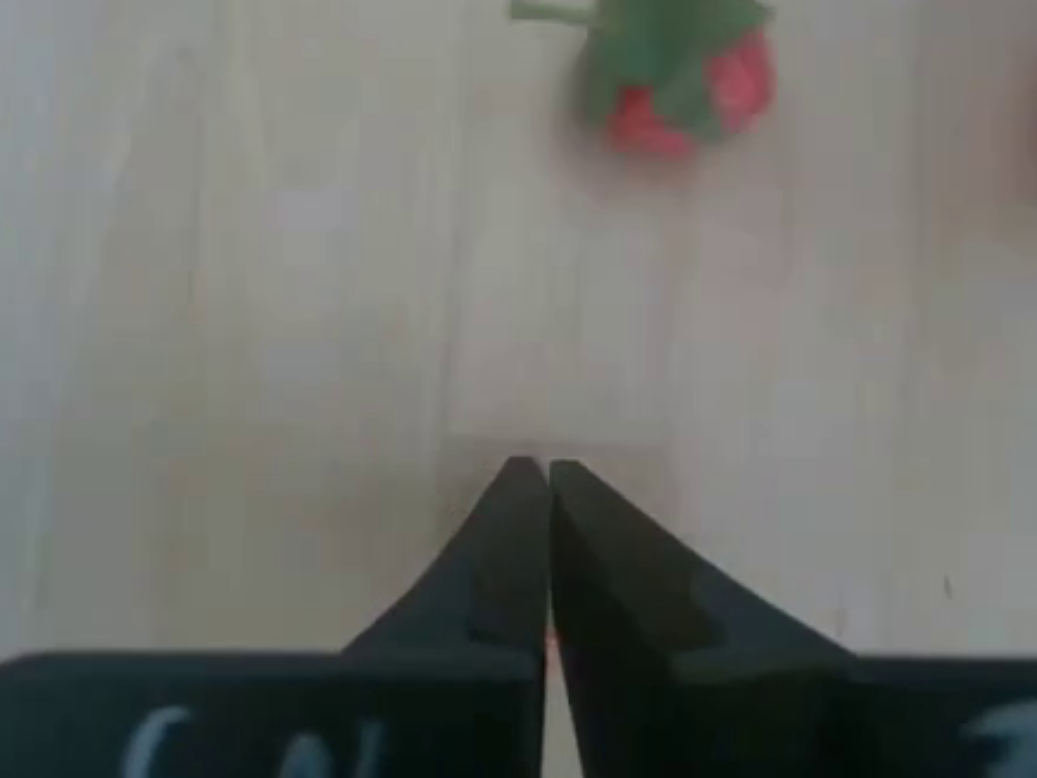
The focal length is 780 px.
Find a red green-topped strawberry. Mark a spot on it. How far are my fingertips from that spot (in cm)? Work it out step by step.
Where the fingertips would meet: at (545, 518), depth ≈ 10.9 cm
Red green-topped strawberry: at (676, 70), depth ≈ 11.8 cm
Ahead = object depth − fingertip depth = 11.8 − 10.9 = 0.9 cm
Right of the fingertips ≈ 2.1 cm
Down from the fingertips ≈ -6.7 cm
Distance = √(ahead² + right² + down²) = √(0.9² + 2.1² + (-6.7)²) = 7.1 cm
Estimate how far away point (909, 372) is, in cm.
14.4
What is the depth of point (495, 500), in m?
0.094
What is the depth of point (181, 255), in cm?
12.7
